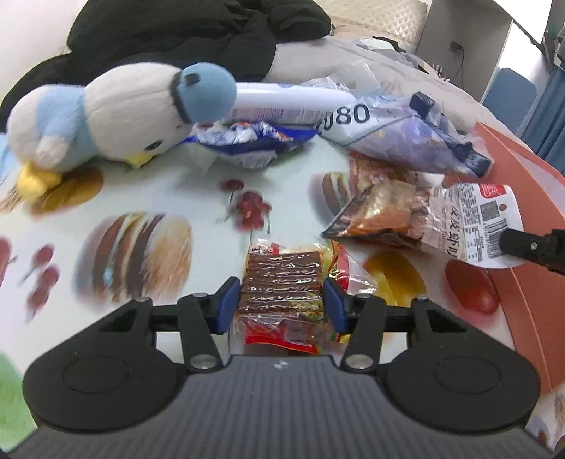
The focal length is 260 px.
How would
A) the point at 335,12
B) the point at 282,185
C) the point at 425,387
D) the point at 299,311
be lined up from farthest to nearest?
the point at 335,12 > the point at 282,185 > the point at 299,311 > the point at 425,387

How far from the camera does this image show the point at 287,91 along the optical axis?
12.88 inches

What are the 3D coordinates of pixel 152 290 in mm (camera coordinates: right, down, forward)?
(-93, 49, 170)

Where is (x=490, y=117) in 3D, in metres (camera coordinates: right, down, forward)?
(0.678, -0.342, 0.610)

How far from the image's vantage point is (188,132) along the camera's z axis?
24.7cm

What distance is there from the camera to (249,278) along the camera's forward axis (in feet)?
0.497

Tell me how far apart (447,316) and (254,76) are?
0.466m

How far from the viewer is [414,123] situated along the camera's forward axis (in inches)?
10.26

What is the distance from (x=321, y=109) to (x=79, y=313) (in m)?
0.362

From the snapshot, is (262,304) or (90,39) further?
(90,39)

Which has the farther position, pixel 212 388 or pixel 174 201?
pixel 174 201

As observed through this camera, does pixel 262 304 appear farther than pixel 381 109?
No

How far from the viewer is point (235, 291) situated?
0.130 metres

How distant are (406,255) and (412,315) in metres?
0.170

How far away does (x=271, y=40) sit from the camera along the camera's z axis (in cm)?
44.9

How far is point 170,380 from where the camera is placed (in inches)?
1.94

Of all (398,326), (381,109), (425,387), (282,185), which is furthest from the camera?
(381,109)

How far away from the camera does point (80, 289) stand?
15.2 centimetres

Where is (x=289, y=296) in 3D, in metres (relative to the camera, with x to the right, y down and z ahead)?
(0.004, 0.040, 0.140)

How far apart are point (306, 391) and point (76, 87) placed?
306mm

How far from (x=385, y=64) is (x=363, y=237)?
1.755ft

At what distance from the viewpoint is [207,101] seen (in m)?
0.221

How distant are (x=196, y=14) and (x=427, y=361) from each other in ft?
1.742
